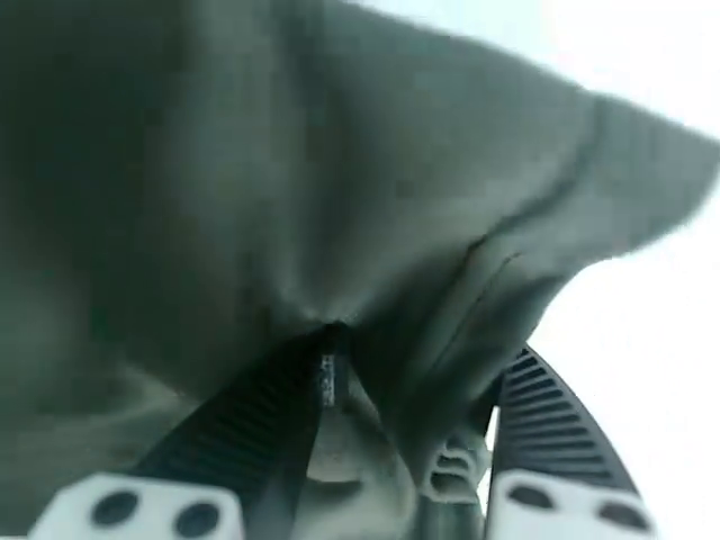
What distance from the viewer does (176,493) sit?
7.4 centimetres

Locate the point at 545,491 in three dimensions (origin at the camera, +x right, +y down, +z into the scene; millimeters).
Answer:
(26, 33, 77)

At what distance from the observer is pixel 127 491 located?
0.244ft

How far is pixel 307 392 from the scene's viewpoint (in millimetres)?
110

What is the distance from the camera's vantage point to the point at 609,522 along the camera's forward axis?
7.2 centimetres

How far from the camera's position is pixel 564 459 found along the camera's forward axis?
0.087 metres

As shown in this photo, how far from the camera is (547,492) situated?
0.077 meters

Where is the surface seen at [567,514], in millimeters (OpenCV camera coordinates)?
(28, 35, 73)

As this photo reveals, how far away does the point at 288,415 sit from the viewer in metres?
0.100

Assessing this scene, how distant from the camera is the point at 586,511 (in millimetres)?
74

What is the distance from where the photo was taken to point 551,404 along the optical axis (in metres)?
0.101

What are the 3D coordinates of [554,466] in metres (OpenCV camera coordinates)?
(0.030, 0.033, 0.085)
